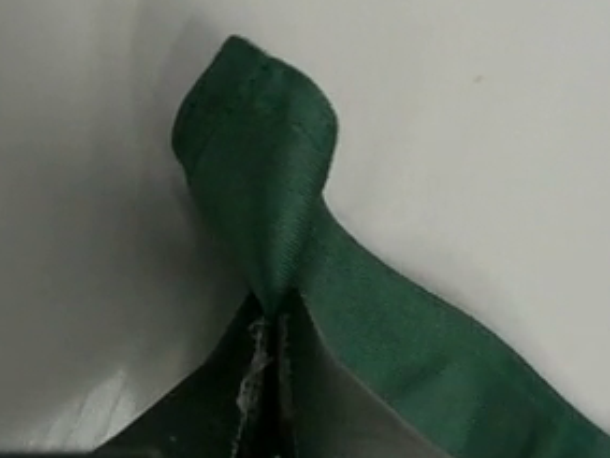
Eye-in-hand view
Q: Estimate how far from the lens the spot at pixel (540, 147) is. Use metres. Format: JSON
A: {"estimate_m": 0.215}
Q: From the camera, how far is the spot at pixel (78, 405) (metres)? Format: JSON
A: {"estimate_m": 0.136}
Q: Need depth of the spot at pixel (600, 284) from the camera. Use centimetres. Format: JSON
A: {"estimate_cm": 24.8}
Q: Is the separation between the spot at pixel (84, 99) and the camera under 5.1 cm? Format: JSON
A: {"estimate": false}
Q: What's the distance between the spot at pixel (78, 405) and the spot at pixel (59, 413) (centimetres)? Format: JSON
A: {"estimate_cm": 0.4}
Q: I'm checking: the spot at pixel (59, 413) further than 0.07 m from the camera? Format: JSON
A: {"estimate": true}
